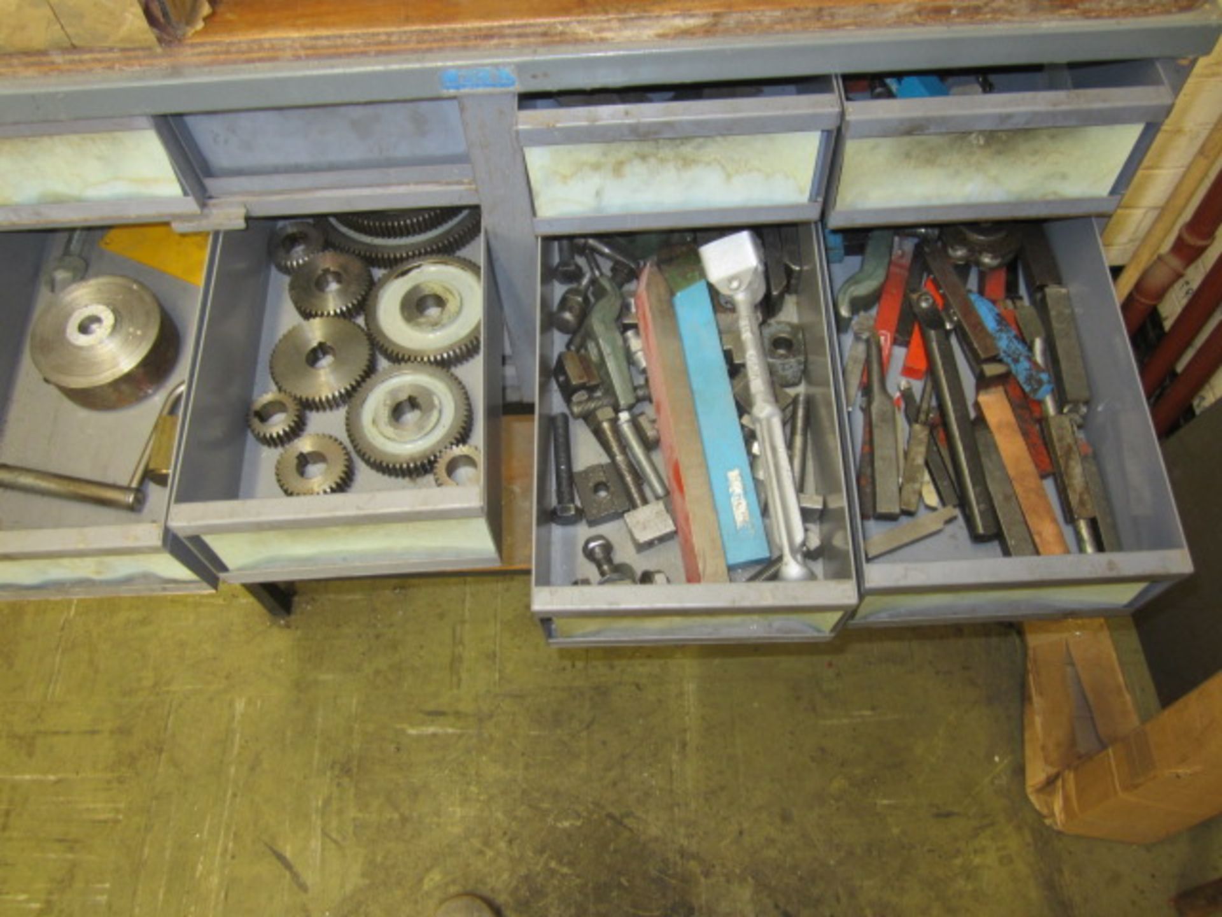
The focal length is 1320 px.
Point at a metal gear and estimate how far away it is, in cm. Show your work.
Pixel: (403, 242)
Opposite edges: (331, 244), (478, 234)
Span in the image = sqrt((478 - 331)**2 + (244 - 234)**2) = 147 px
True span ~ 16.2 cm
Distance = focal length * true span / span in the image = 1320 * 16.2 / 147 = 145.5 cm
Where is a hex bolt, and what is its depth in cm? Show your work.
Pixel: (564, 474)
Opposite edges: (559, 414), (567, 525)
Span in the image = sqrt((567 - 559)**2 + (525 - 414)**2) = 111 px
True span ~ 11.6 cm
Distance = focal length * true span / span in the image = 1320 * 11.6 / 111 = 137.9 cm
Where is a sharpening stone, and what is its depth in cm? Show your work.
Pixel: (721, 432)
Opposite edges: (689, 288), (748, 564)
Span in the image = sqrt((748 - 689)**2 + (564 - 288)**2) = 282 px
True span ~ 29.1 cm
Distance = focal length * true span / span in the image = 1320 * 29.1 / 282 = 136.2 cm
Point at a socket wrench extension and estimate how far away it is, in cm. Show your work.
Pixel: (766, 414)
Opposite edges: (730, 236), (798, 579)
Span in the image = sqrt((798 - 730)**2 + (579 - 236)**2) = 350 px
True span ~ 35.7 cm
Distance = focal length * true span / span in the image = 1320 * 35.7 / 350 = 134.6 cm
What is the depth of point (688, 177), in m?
1.227
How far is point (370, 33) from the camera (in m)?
1.124
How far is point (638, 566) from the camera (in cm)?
137.1
